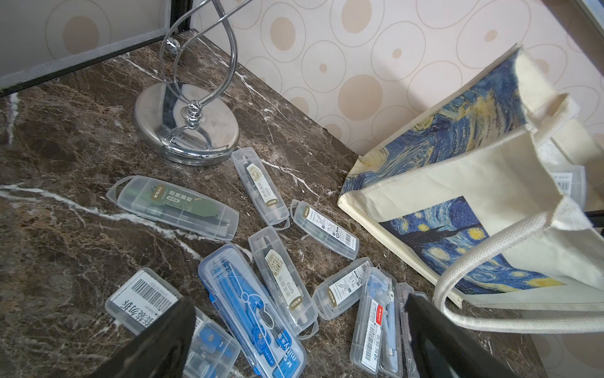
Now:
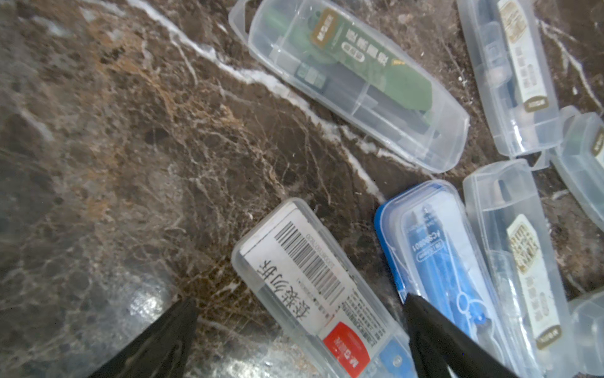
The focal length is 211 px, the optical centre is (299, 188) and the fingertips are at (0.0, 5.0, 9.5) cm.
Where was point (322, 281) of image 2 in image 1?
[160, 304]
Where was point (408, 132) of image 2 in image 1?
[208, 226]
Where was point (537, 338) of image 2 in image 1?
[289, 305]
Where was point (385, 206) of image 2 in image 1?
[200, 262]
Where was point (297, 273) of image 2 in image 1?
[145, 303]
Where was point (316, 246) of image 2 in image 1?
[156, 287]
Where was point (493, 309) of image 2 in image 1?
[265, 297]
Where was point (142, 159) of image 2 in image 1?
[45, 270]
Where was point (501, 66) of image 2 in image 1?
[254, 190]
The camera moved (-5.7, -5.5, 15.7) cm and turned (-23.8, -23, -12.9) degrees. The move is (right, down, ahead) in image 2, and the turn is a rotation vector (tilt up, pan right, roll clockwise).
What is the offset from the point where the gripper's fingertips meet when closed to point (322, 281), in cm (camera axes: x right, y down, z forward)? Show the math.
Same point in image 1: (160, 304)
Lens distortion: small
With the camera's turn undone = (160, 304) rotated by (23.8, 23, 12.9) degrees = (260, 180)
Parallax in y = 180 - 281 = -101 px
Pixels from centre = 180 - 188 = -8 px
Depth = (focal length * move down - pixels from centre * move ahead) / parallax = (211 * (-5.5) - (-8) * 15.7) / (-101) = (-1160.5 - (-125.6)) / (-101) = -1034.9 / (-101) = 10.2 cm
Right of the camera: about 1.1 cm
Down from the camera: about 4.2 cm
From the fingertips = (right, down, depth) - fingertips = (1.1, 4.2, 10.2) - (0.0, 5.0, 9.5) = (1.1, -0.8, 0.7) cm
Would closing now pinch that exact spot? maybe
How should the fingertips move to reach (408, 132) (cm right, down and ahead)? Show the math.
Same point in image 1: (208, 226)
Lens distortion: small
With the camera's turn undone = (208, 226) rotated by (23.8, 23, 12.9) degrees = (301, 126)
Parallax in x = 301 - 408 = -107 px
Pixels from centre = 301 - 299 = 2 px
Depth = (focal length * move right - pixels from centre * move ahead) / parallax = (211 * (-5.7) - 2 * 15.7) / (-107) = (-1202.7 - 31.4) / (-107) = -1234.1 / (-107) = 11.5 cm
Right of the camera: about 5.9 cm
Down from the camera: about -2.9 cm
From the fingertips = (right, down, depth) - fingertips = (5.9, -2.9, 11.5) - (0.0, 5.0, 9.5) = (5.9, -7.9, 2.0) cm
Would closing now pinch that exact spot? no
